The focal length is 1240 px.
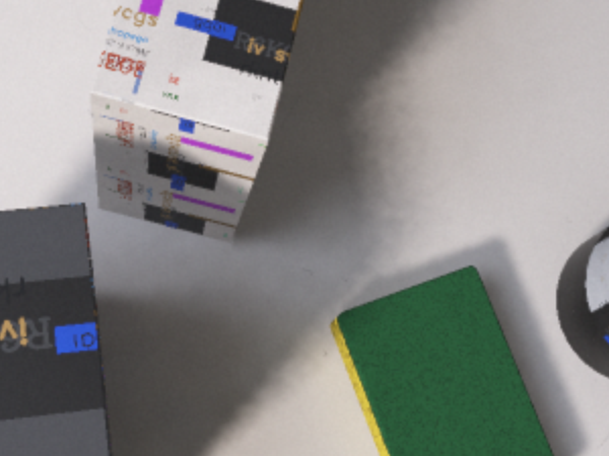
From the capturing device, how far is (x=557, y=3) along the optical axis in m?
0.63

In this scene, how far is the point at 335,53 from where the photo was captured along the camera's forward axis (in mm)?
605

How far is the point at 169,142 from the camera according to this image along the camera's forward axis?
45.2 centimetres

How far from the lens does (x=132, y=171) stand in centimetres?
49.8

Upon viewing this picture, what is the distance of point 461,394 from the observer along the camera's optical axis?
0.55 meters

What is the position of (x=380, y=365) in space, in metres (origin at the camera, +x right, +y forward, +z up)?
(0.034, 0.545, -0.061)

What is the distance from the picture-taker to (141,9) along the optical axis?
42.9 cm

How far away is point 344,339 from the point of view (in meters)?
0.55

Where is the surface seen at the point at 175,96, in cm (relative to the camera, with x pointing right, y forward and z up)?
(-4.4, 42.3, 4.5)

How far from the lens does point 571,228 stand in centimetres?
60.1

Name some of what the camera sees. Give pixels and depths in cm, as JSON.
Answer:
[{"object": "sponge", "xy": [445, 404], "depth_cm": 54.5}]
